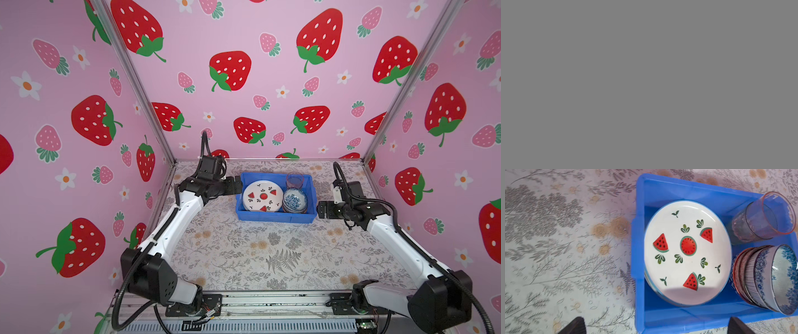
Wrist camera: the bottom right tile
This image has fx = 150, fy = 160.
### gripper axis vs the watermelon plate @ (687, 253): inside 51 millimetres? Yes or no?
no

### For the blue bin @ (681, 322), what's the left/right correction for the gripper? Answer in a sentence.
Measured sideways from the fingers, the position of the blue bin @ (681, 322) is 39 millimetres right.

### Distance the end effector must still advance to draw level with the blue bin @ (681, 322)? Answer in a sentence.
Only counting the approach direction, the blue bin @ (681, 322) is forward of the fingertip plane by 94 millimetres.

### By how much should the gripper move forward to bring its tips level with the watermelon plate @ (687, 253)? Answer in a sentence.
Only counting the approach direction, the watermelon plate @ (687, 253) is forward of the fingertip plane by 215 millimetres.

